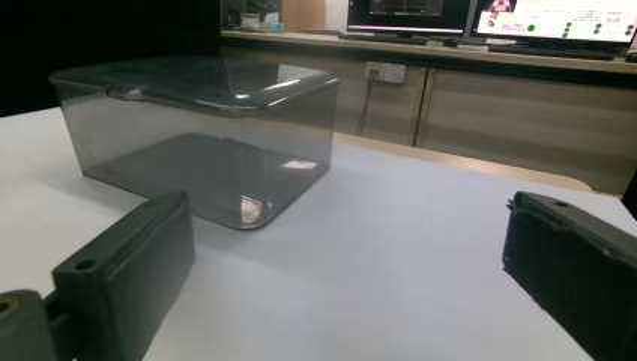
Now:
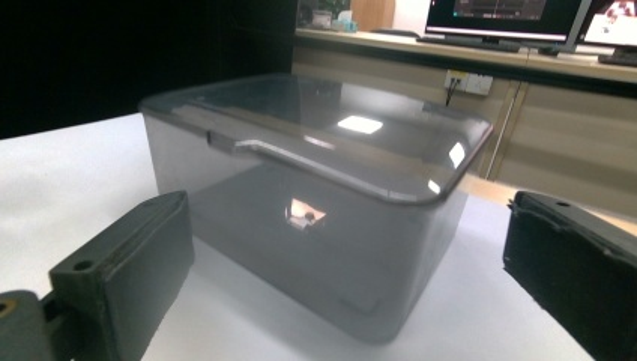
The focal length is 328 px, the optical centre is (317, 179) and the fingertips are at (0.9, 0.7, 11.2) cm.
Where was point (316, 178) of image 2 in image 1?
[188, 109]
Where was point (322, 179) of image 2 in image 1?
[188, 110]
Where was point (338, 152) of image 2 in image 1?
[210, 90]
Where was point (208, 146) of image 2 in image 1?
[109, 100]
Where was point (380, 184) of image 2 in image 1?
[222, 102]
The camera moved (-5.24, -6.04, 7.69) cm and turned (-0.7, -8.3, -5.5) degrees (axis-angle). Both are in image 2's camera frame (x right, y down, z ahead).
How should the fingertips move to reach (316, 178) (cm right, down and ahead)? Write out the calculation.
Same point in image 1: (188, 109)
Lens distortion: small
With the camera's turn undone = (188, 109) rotated by (0.7, 8.3, 5.5) degrees = (247, 99)
Disparity in y = 99 − 178 = -79 px
Pixels from centre = 99 − 179 = -80 px
Depth = (focal length × move down − pixels from centre × move ahead) / disparity = (328 × (-6.04) − (-80) × 7.69) / (-79) = (-1981.12 − (-615.2)) / (-79) = -1365.92 / (-79) = 17.3 cm
Right of the camera = (x − centre x) × depth / focal length = (316 − 317) × 17.3 / 328 = -0.1 cm
Down from the camera = (y − centre y) × depth / focal length = (178 − 179) × 17.3 / 328 = -0.1 cm
From the fingertips = (right, down, depth) − fingertips = (-0.1, -0.1, 17.3) − (0.9, 0.7, 11.2) = (-1.0, -0.8, 6.1) cm
Would closing now pinch that exact spot? no
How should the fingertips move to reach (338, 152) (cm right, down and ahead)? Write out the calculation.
Same point in image 1: (210, 90)
Lens distortion: small
With the camera's turn undone = (210, 90) rotated by (0.7, 8.3, 5.5) degrees = (269, 81)
Disparity in y = 81 − 152 = -71 px
Pixels from centre = 81 − 179 = -98 px
Depth = (focal length × move down − pixels from centre × move ahead) / disparity = (328 × (-6.04) − (-98) × 7.69) / (-71) = (-1981.12 − (-753.62)) / (-71) = -1227.5 / (-71) = 17.3 cm
Right of the camera = (x − centre x) × depth / focal length = (338 − 317) × 17.3 / 328 = 1.1 cm
Down from the camera = (y − centre y) × depth / focal length = (152 − 179) × 17.3 / 328 = -1.4 cm
From the fingertips = (right, down, depth) − fingertips = (1.1, -1.4, 17.3) − (0.9, 0.7, 11.2) = (0.2, -2.1, 6.1) cm
Would closing now pinch that exact spot? no
